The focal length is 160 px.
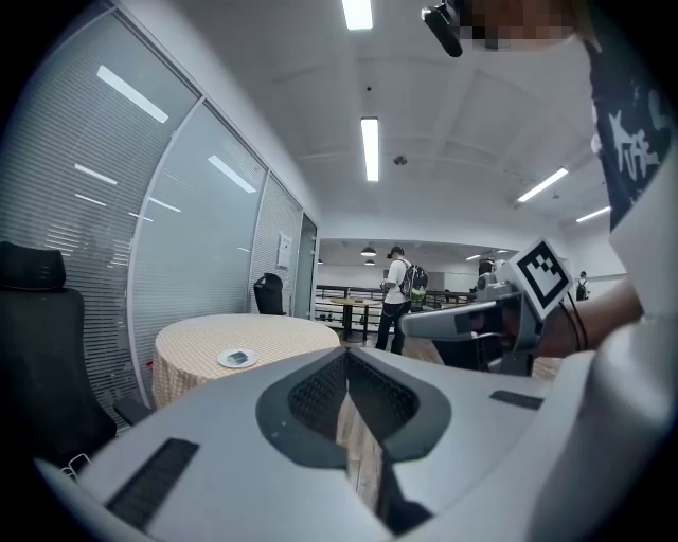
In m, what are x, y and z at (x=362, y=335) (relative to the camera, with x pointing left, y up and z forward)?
(-0.460, -1.357, 3.181)

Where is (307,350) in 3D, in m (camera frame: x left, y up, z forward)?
(0.146, -0.360, 0.659)

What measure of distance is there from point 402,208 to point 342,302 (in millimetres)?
2543

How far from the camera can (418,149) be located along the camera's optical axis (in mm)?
2441

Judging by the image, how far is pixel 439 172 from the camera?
286.8 centimetres

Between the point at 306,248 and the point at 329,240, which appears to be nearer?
the point at 306,248

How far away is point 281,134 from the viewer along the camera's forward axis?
69.21 inches

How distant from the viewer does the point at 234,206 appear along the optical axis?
1263 millimetres

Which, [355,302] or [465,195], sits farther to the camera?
[465,195]

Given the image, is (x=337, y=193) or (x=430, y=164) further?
(x=337, y=193)

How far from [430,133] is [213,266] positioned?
11.828 feet

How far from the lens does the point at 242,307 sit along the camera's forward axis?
4.732 feet

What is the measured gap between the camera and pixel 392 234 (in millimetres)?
3460

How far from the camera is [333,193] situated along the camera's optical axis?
12.279 ft

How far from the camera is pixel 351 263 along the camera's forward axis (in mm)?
5233

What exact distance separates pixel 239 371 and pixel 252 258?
1.380 metres

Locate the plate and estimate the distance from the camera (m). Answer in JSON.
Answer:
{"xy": [238, 359], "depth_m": 0.466}

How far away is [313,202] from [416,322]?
3.467m
